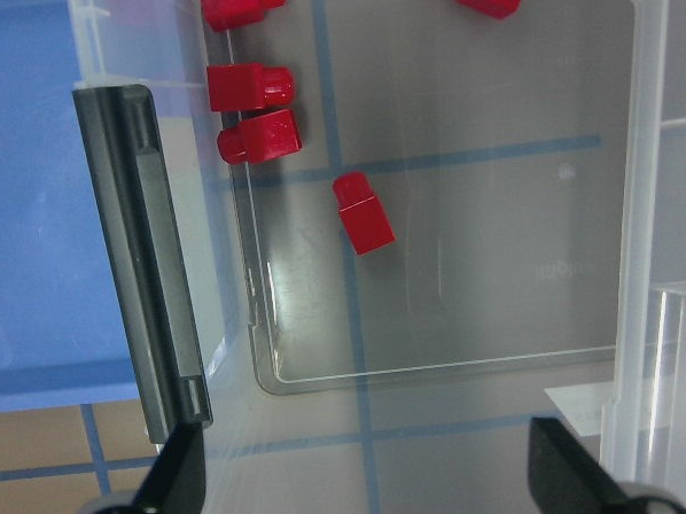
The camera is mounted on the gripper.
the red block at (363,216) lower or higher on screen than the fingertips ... higher
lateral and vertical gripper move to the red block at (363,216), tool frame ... 1in to the right, 2in up
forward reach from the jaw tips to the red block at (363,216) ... 9in
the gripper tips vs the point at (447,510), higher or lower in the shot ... higher
